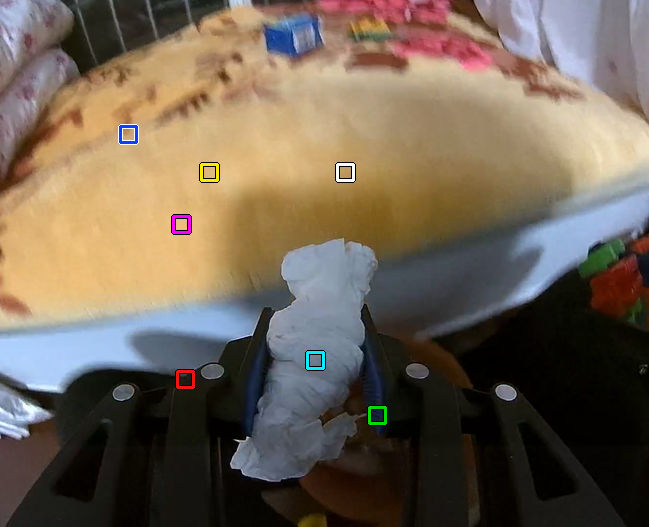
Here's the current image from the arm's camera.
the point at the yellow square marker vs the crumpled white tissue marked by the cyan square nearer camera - the crumpled white tissue marked by the cyan square
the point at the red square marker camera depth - 7.4 cm
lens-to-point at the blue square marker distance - 24.9 cm
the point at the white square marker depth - 17.5 cm
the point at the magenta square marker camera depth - 16.4 cm
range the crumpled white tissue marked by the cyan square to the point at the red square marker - 4.0 cm
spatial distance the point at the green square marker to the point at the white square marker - 14.0 cm
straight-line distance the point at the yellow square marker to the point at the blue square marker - 17.2 cm
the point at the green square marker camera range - 7.4 cm
